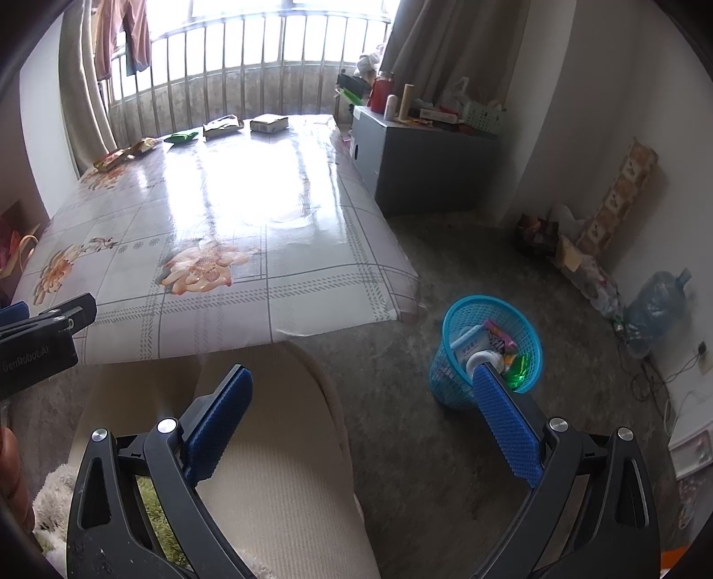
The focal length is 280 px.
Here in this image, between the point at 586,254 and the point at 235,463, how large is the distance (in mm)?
1500

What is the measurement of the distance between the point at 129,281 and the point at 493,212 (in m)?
1.447

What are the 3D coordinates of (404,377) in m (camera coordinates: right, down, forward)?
(0.103, 0.220, 0.681)

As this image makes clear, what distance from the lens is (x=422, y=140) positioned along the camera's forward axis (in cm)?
89.1

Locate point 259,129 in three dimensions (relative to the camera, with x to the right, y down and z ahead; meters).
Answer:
(-0.225, -0.349, 0.477)

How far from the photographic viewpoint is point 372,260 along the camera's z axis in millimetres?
252

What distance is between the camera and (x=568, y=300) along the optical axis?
0.961 metres

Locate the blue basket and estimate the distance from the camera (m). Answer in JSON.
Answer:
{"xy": [450, 383], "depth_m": 0.558}

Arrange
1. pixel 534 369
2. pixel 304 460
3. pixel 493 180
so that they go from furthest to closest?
pixel 493 180, pixel 534 369, pixel 304 460

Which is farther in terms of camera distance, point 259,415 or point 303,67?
point 303,67

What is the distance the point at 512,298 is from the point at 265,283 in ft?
3.095

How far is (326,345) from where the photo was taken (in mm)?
718

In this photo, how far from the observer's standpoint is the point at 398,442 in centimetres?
57.1

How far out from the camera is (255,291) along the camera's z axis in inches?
8.48

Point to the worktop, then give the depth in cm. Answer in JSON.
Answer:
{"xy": [223, 214], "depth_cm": 28.2}

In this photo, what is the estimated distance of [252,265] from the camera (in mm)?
234

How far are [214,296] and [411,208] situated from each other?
3.464 ft

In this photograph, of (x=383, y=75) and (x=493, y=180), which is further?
(x=493, y=180)

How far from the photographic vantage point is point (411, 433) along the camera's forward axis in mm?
588
